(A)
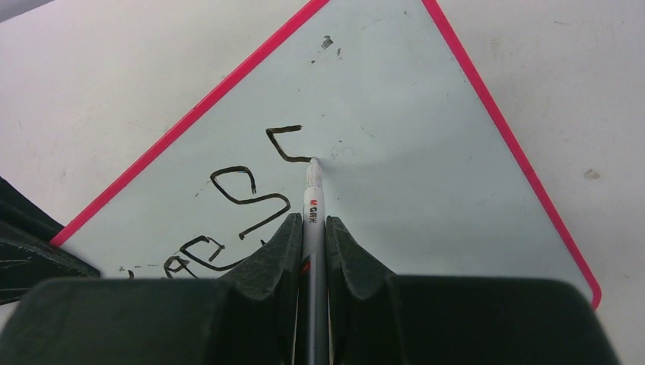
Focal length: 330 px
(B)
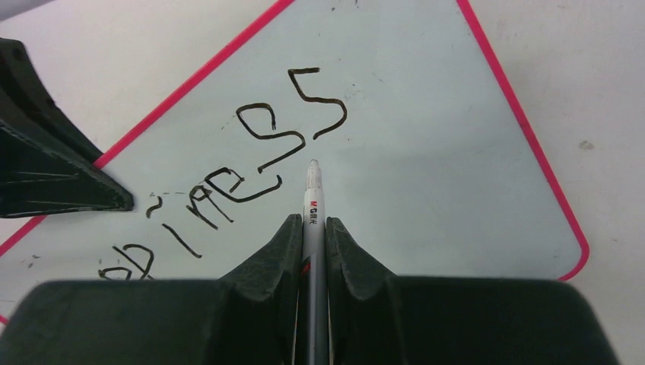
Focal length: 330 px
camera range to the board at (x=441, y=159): 9.3in
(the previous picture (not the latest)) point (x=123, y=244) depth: 8.4in
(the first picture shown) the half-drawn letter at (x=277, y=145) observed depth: 7.6in
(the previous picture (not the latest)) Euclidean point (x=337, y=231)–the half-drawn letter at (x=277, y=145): 3.6in
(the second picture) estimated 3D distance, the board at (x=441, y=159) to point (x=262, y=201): 5.4in
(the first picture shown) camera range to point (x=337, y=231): 4.6in
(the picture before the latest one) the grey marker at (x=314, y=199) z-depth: 5.8in
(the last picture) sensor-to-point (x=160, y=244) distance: 10.7in
